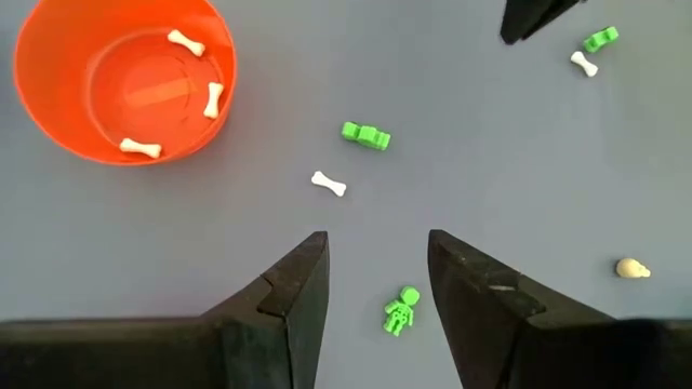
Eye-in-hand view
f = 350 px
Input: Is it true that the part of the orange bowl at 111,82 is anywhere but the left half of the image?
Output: no
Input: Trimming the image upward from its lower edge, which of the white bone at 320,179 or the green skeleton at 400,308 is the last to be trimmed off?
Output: the white bone
